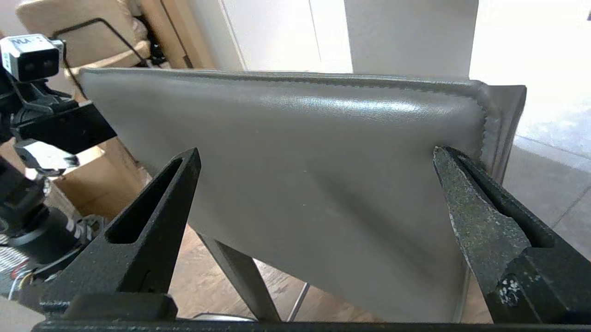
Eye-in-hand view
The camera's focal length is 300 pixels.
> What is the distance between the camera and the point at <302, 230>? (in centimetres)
24.5 centimetres
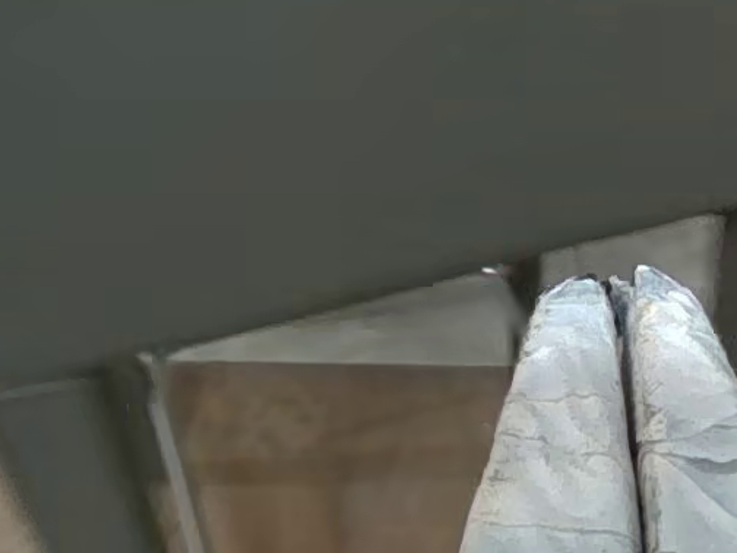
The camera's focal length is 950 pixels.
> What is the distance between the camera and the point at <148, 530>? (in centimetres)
41.2 centimetres
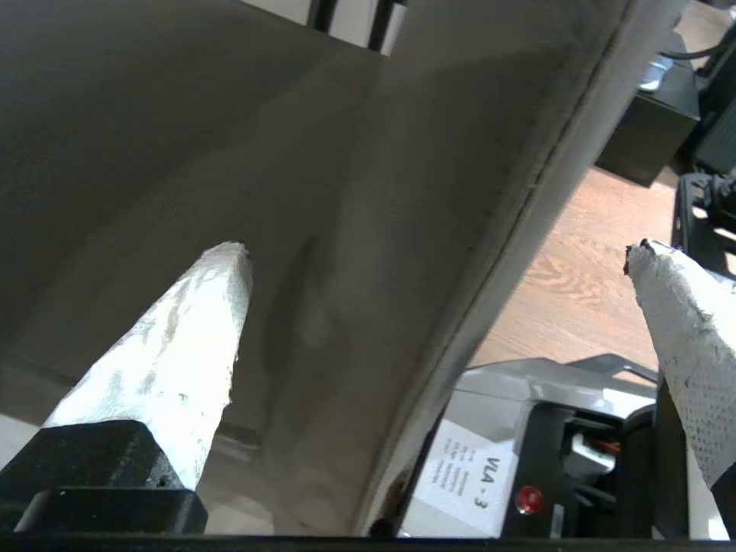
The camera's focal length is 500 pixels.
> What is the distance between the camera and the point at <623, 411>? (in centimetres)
61.9 centimetres
